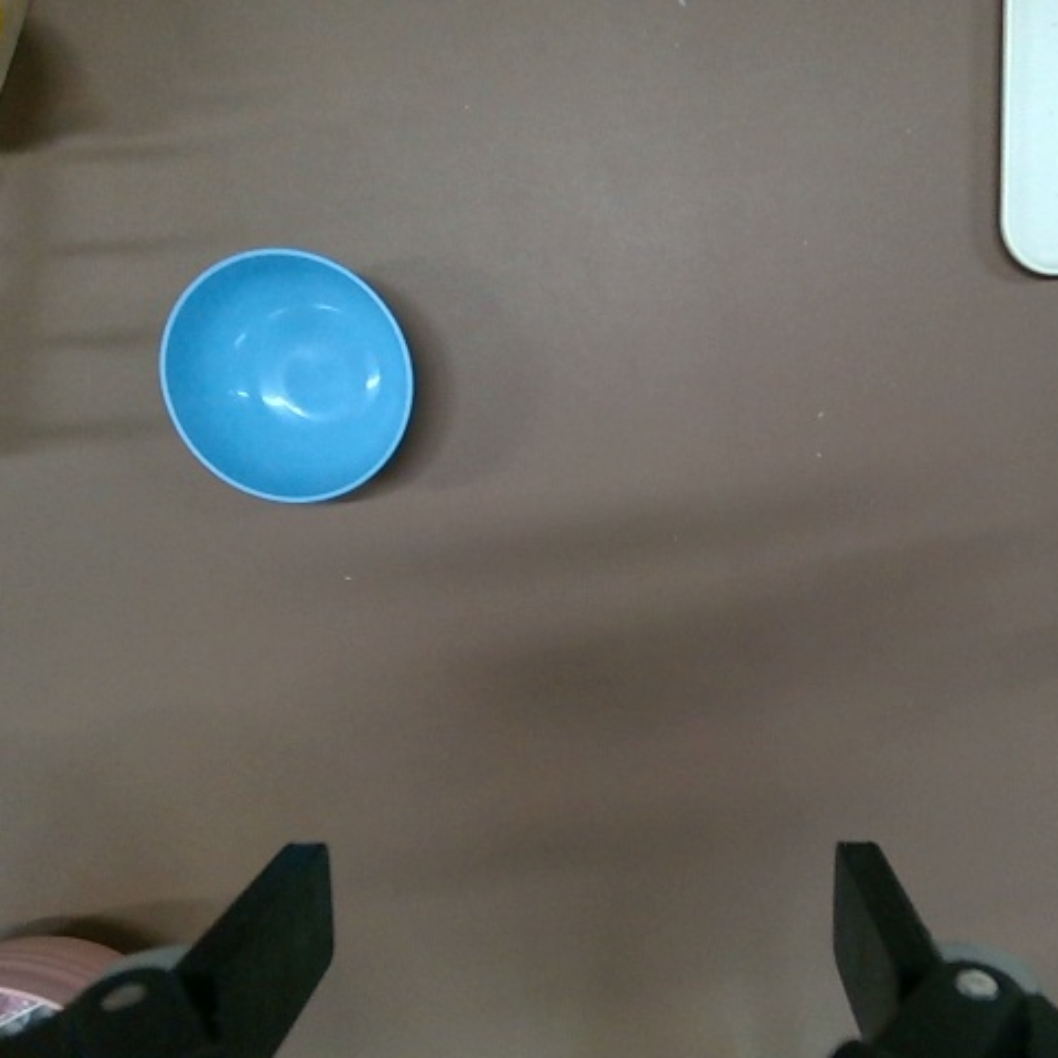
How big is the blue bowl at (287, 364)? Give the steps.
Real size ≈ 13.8 cm
Opposite edges: (287, 250), (287, 501)
Apparent size = 501 − 250 = 251 px
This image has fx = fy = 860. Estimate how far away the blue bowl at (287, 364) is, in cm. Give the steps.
Distance = focal length × real size / apparent size = 860 × 13.8 / 251 = 47.3 cm
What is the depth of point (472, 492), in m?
0.524
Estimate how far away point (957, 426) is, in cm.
52.2
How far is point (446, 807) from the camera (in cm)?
56.6
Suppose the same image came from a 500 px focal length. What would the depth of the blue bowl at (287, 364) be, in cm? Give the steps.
Distance = focal length × real size / apparent size = 500 × 13.8 / 251 = 27.5 cm
